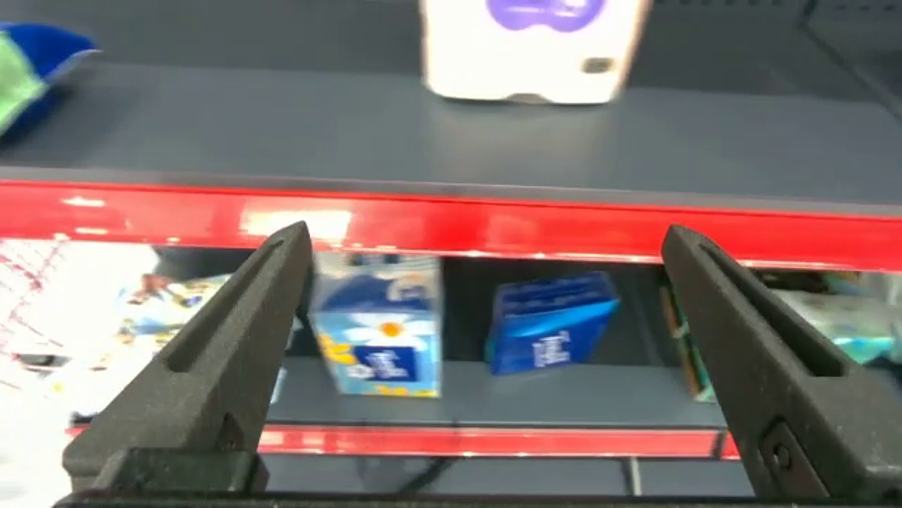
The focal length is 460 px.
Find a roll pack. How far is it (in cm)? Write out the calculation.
Pixel: (529, 51)
Edge pixels: (422, 52), (634, 52)
Size in pixels = 634 - 422 = 212 px
Real size ≈ 16.4 cm
Distance = focal length * real size / size in pixels = 460 * 16.4 / 212 = 35.6 cm
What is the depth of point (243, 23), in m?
0.478
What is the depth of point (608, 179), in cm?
31.8
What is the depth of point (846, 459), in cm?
6.6
